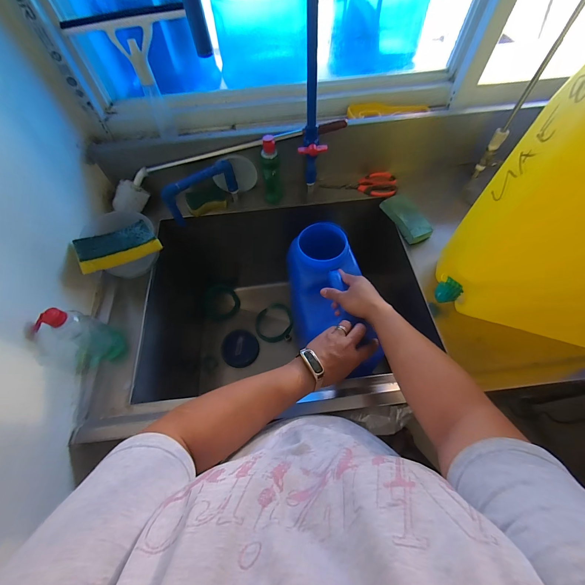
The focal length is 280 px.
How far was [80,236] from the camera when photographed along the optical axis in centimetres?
58.9

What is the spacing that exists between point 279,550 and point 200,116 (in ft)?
2.61

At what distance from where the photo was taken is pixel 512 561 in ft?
0.52

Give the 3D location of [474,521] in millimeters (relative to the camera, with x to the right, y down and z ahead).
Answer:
(115, 146, 178)

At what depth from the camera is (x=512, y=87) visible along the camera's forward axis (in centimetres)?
65.4

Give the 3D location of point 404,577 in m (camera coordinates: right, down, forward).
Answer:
(0.061, 0.155, 0.153)

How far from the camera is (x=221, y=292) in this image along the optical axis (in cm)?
102.0

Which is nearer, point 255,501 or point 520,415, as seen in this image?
point 255,501

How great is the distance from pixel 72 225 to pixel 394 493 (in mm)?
697

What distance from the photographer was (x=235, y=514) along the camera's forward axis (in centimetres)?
19.4

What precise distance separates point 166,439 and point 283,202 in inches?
27.35

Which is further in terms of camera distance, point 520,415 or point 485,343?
point 520,415

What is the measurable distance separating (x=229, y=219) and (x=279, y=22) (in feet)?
1.65

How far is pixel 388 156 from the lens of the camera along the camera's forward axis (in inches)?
30.14

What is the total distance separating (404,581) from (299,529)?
7.8 cm

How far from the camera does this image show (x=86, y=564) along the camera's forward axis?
0.17 meters

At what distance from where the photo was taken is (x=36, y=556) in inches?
6.67

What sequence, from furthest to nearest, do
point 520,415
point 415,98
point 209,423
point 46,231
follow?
point 520,415 → point 415,98 → point 46,231 → point 209,423

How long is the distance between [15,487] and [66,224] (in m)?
0.44

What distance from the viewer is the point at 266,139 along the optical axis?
0.62 m

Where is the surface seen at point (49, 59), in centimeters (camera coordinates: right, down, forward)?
(-47.5, -45.5, 54.7)

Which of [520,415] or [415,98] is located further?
[520,415]

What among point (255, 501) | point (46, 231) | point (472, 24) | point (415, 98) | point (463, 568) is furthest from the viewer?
point (415, 98)
